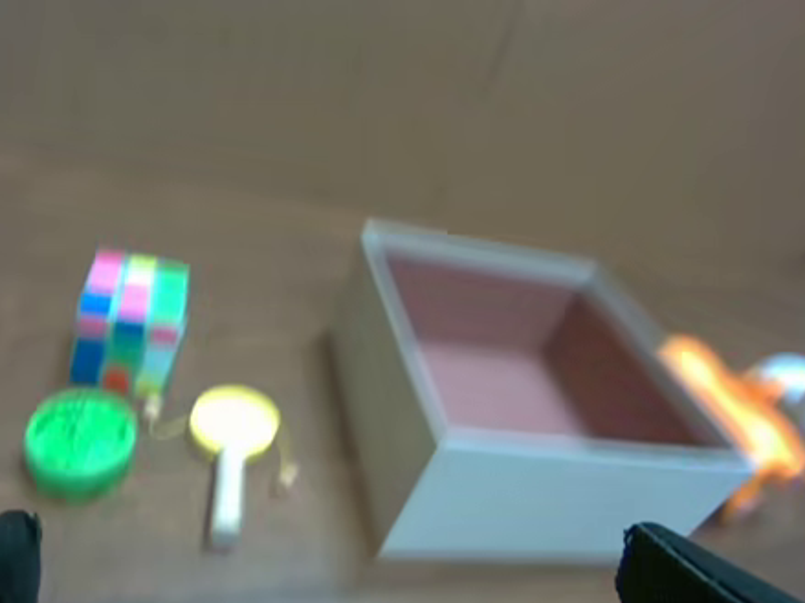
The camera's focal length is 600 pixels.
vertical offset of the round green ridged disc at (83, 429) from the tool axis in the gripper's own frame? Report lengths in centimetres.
10 down
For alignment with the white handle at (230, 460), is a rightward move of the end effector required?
nope
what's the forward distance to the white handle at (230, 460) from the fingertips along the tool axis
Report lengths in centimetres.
19
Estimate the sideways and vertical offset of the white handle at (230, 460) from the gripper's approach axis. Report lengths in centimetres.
6 to the left; 13 down
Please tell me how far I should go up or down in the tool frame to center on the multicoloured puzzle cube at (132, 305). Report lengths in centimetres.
6 down
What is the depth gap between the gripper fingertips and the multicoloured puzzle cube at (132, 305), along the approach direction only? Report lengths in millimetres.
236
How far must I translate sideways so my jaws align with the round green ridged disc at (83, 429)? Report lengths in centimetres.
13 to the left
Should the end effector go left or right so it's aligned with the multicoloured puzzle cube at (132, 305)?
left
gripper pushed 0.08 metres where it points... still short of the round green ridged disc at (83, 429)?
yep
